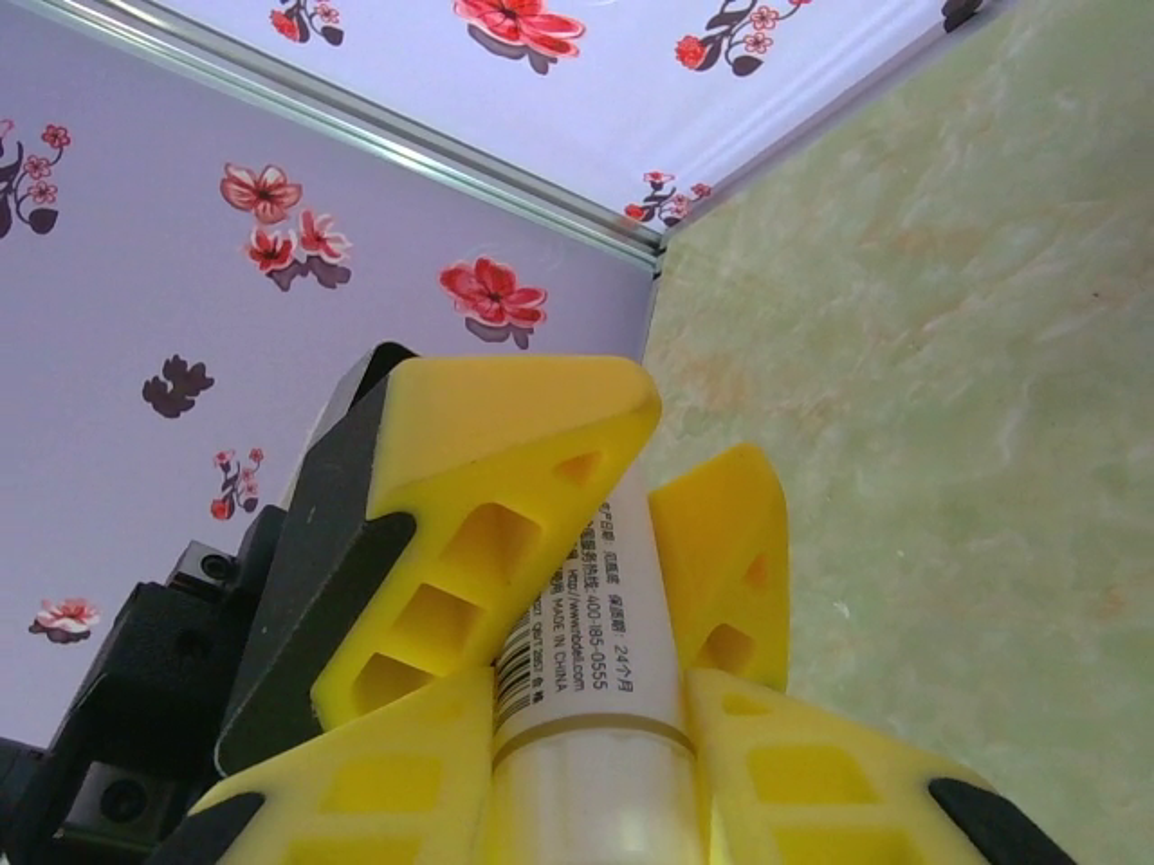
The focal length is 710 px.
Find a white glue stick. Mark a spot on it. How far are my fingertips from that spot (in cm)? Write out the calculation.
Where the fingertips would meet: at (595, 708), depth ≈ 9.3 cm
White glue stick: at (595, 757), depth ≈ 6.9 cm
Forward = object depth − fingertip depth = 6.9 − 9.3 = -2.4 cm
Right of the fingertips ≈ 0.0 cm
Down from the fingertips ≈ -0.5 cm
Distance = √(forward² + right² + down²) = √((-2.4)² + 0.0² + (-0.5)²) = 2.5 cm
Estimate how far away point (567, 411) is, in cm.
8.9
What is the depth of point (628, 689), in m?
0.076
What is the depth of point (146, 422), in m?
0.608
